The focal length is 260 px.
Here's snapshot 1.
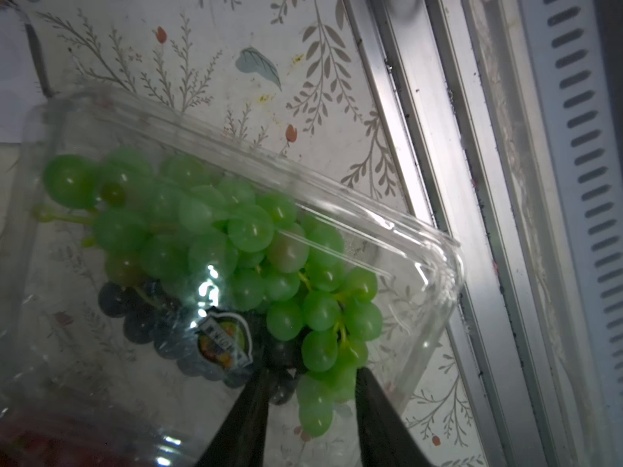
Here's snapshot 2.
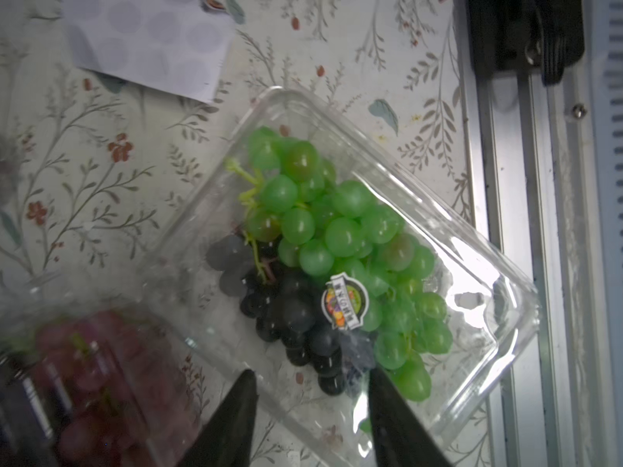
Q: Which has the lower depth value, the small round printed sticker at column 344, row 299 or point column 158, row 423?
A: The small round printed sticker at column 344, row 299
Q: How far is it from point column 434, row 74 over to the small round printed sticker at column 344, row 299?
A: 17.0 centimeters
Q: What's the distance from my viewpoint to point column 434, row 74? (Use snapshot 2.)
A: 19.0 centimeters
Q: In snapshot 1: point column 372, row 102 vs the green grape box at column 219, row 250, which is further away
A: Point column 372, row 102
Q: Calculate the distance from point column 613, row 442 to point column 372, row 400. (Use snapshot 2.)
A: 24.2 centimeters
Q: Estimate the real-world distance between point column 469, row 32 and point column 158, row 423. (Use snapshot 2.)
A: 31.9 centimeters
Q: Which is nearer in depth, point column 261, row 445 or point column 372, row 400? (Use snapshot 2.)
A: Point column 372, row 400
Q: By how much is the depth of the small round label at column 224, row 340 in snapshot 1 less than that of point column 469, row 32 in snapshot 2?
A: 6.8 centimeters
